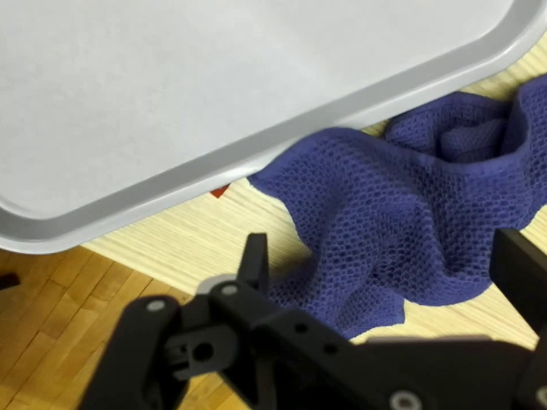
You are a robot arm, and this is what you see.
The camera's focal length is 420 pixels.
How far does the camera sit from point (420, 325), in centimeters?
36.4 cm.
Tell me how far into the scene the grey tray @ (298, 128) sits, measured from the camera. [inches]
10.5 in.
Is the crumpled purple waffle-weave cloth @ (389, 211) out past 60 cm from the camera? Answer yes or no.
No.
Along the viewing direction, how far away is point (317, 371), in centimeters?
8.0 cm.
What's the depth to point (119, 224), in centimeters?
29.5 cm.
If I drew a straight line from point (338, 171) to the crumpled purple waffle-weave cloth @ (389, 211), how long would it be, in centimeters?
4.0 cm.
